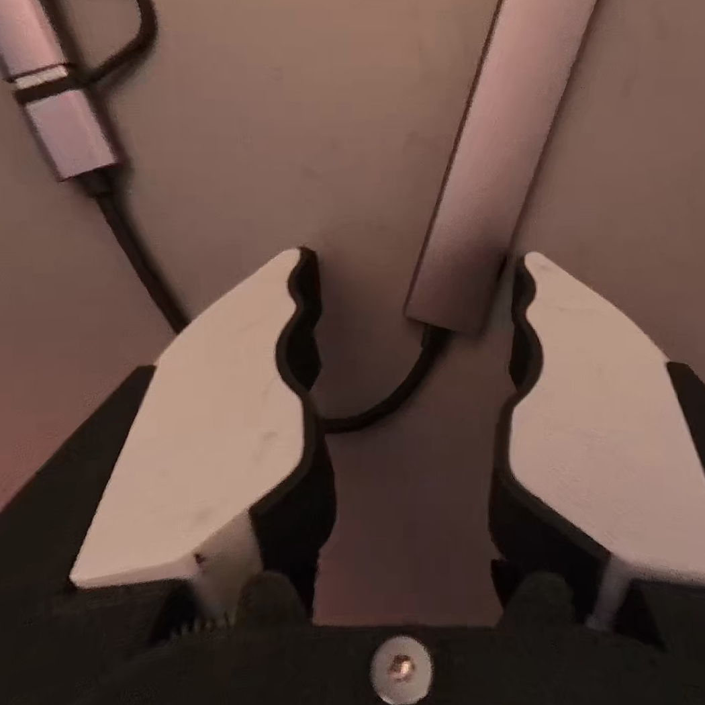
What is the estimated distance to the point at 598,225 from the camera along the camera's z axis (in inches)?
5.24

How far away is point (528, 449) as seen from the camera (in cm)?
7.5

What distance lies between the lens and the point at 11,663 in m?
0.063

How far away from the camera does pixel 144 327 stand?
16.3 cm

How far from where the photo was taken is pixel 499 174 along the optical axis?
128mm

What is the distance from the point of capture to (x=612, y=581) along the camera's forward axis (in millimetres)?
62

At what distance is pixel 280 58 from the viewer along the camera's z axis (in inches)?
5.09

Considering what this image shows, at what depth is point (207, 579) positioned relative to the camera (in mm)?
69

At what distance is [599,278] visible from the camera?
0.139m

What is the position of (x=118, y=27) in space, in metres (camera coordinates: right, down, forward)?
(-0.056, -0.081, 0.132)
